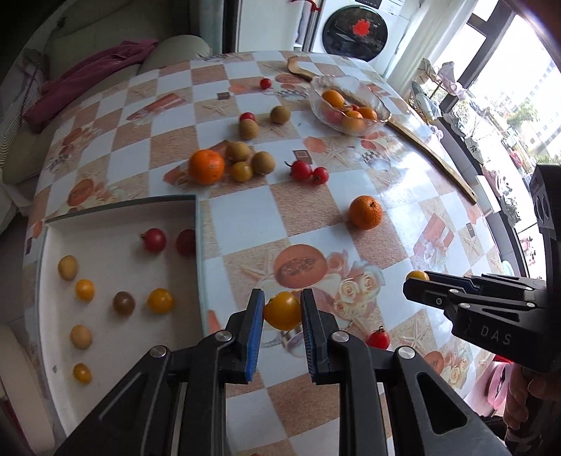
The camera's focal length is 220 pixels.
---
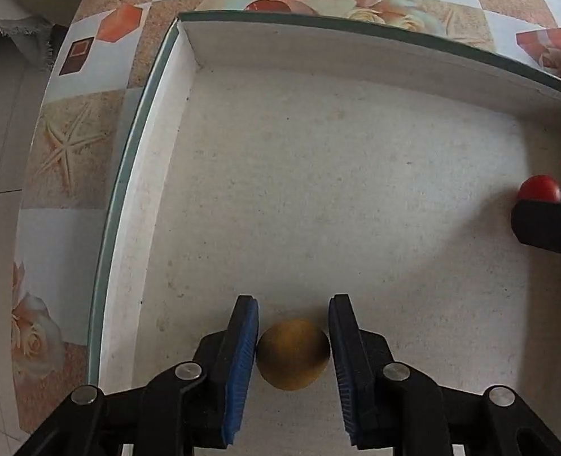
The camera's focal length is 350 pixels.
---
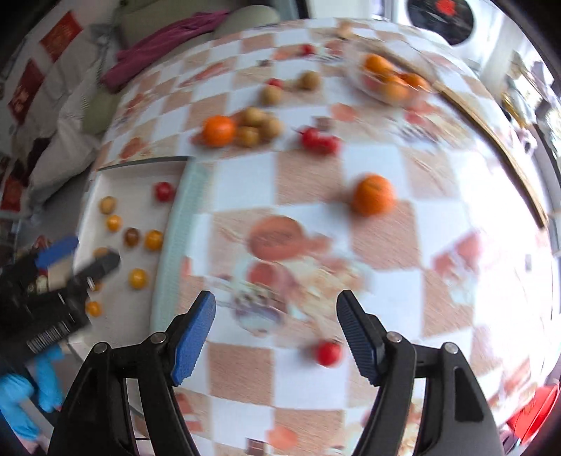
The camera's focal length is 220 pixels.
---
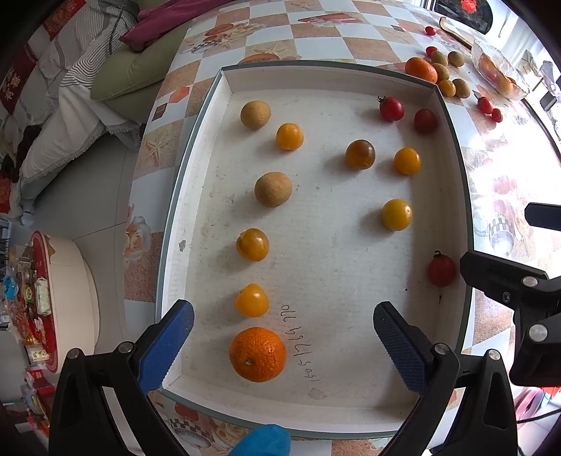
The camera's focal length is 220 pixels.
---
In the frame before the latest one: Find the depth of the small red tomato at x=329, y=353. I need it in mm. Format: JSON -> {"value_mm": 142}
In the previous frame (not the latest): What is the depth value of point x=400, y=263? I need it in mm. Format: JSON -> {"value_mm": 160}
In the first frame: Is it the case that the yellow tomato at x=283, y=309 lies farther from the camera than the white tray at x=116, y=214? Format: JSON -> {"value": false}
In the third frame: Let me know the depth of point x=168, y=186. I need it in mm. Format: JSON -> {"value_mm": 209}
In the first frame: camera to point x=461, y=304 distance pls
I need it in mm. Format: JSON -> {"value_mm": 89}
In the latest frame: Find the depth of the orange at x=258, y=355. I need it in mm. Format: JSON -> {"value_mm": 113}
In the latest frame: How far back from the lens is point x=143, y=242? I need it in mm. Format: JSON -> {"value_mm": 173}
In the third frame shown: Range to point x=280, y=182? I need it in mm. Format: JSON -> {"value_mm": 200}
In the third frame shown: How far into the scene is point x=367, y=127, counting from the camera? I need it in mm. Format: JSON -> {"value_mm": 194}
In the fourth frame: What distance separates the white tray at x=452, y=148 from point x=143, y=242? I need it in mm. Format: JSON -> {"value_mm": 279}
